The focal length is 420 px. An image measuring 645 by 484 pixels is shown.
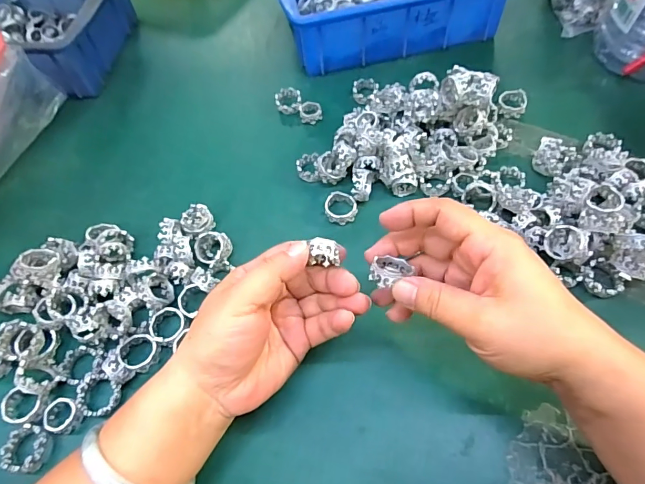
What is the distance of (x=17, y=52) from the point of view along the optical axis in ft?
1.25

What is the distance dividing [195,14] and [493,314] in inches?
21.68

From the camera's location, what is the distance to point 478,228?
0.734ft

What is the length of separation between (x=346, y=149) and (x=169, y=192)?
17.9cm

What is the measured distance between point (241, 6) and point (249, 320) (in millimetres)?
487

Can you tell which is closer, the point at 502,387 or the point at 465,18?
the point at 502,387

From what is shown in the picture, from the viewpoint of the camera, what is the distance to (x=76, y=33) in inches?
17.00

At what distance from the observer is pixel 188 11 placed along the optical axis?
56.3cm

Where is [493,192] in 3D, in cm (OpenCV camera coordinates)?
(13.9, -4.0, 34.0)

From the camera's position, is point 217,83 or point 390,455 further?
point 217,83

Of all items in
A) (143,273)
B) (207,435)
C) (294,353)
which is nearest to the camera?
(207,435)

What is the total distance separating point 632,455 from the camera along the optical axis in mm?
205

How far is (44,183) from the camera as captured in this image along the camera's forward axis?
16.07 inches

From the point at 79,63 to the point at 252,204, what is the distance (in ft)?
0.85

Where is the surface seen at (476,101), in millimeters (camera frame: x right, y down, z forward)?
(131, -119, 354)

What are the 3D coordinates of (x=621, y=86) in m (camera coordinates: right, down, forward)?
(0.304, -0.158, 0.423)

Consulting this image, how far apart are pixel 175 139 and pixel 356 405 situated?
1.055 feet

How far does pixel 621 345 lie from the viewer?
20.8 centimetres

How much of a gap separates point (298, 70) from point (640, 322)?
402 millimetres

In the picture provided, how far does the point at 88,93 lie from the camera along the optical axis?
1.544 ft

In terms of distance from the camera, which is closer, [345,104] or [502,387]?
[502,387]

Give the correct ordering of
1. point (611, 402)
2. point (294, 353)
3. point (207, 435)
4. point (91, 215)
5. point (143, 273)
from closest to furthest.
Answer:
point (611, 402) < point (207, 435) < point (294, 353) < point (143, 273) < point (91, 215)

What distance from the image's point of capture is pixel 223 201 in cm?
39.0
